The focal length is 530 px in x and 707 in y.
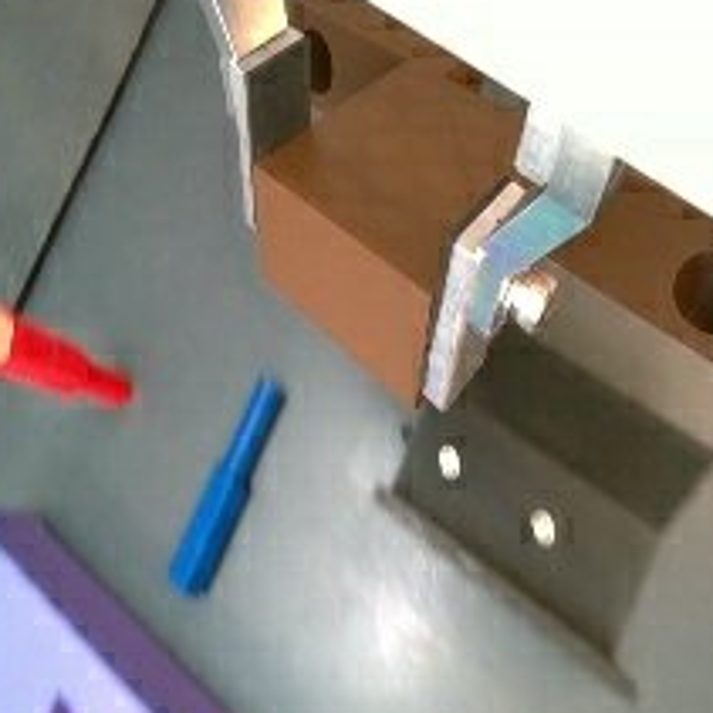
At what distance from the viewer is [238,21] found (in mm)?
142

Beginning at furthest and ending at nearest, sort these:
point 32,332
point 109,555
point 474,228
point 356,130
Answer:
point 109,555
point 32,332
point 356,130
point 474,228

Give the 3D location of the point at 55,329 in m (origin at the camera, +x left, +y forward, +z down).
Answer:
(0.207, 0.351, -0.014)

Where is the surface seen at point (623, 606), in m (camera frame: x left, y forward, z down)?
(-0.125, 0.252, 0.088)

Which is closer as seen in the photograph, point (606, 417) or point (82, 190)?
point (606, 417)

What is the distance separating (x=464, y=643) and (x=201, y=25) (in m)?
0.345

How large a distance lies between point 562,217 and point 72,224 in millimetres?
359

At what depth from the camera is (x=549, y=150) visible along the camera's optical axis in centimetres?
10.0

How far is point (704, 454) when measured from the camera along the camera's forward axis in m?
0.231

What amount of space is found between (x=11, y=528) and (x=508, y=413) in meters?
0.283

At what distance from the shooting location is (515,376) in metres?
0.272

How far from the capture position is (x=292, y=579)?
290 millimetres

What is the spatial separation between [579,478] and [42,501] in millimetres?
322

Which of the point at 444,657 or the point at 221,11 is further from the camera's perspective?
the point at 444,657

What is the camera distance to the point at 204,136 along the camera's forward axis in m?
0.354

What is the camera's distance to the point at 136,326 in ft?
1.110

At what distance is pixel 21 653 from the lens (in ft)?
0.834

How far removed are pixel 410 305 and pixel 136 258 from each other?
0.273 meters

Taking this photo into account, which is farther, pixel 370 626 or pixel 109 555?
pixel 109 555

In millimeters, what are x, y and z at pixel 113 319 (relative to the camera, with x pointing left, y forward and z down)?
(162, 343, -19)

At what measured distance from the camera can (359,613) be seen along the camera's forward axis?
11.02 inches

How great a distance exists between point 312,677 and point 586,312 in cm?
20.6

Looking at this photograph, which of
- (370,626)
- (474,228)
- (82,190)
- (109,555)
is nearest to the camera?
(474,228)
